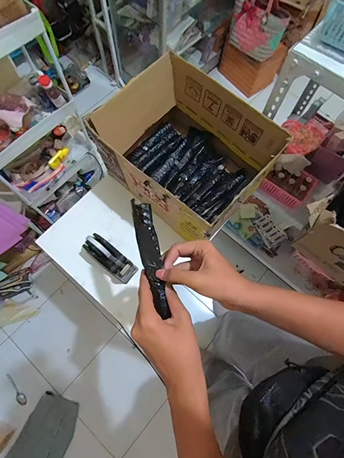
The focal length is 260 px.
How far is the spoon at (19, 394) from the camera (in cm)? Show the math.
Opposite edges: (8, 373), (24, 405)
True size parallel to the image plane ≈ 17.5 cm
Size in the image = √((24 − 8)² + (405 − 373)²) = 36 px
Distance from the camera = focal length × true size ÷ size in the image = 260 × 17.5 ÷ 36 = 126.4 cm
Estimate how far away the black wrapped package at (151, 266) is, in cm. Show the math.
Opposite edges: (139, 203), (164, 319)
True size parallel to the image plane ≈ 18.1 cm
Size in the image = √((164 − 139)² + (319 − 203)²) = 119 px
Distance from the camera = focal length × true size ÷ size in the image = 260 × 18.1 ÷ 119 = 39.5 cm
